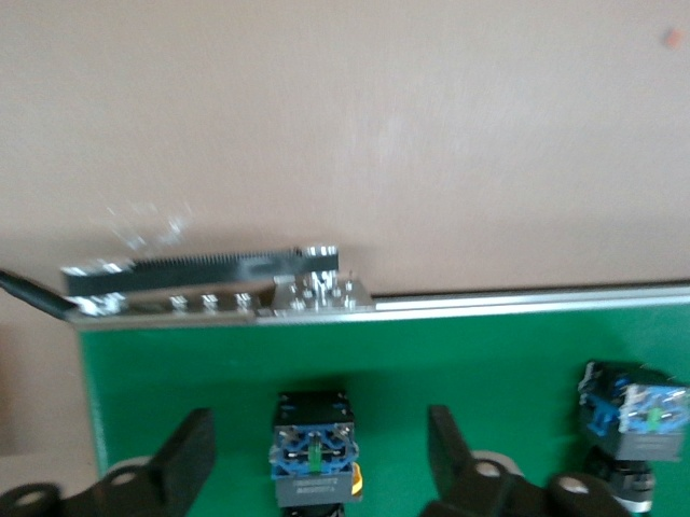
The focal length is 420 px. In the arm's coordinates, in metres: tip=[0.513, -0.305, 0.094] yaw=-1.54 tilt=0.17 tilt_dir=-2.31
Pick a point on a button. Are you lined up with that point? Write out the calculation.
Button: pixel (315, 448)
Where the gripper would land: (317, 380)
Gap right in the picture ~ -0.004 m
Gap up in the picture ~ -0.018 m
Picture right, in the arm's axes = (cos(yaw), sin(yaw)) = (cos(-1.54), sin(-1.54)) = (0.031, -1.000)
Picture up, in the arm's axes = (-sin(yaw), cos(yaw)) = (1.000, 0.031)
Move = gap right * picture right + gap up * picture up = -0.004 * (0.031, -1.000) + (-0.018) * (1.000, 0.031) = (-0.018, 0.003) m
Goal = tip + move = (0.513, -0.305) + (-0.018, 0.003) = (0.495, -0.302) m
Length of the move = sqrt((-0.018)**2 + 0.003**2) = 0.018 m
Lined up (within 0.02 m)? 0.018 < 0.02, so yes
